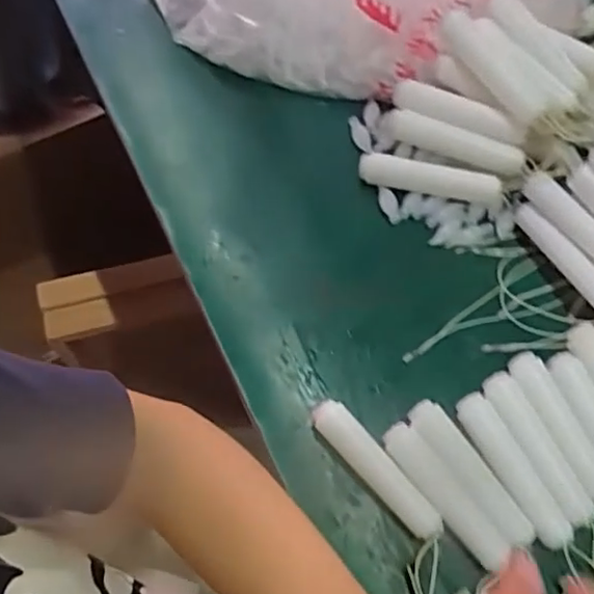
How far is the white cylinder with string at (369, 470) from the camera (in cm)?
34.1
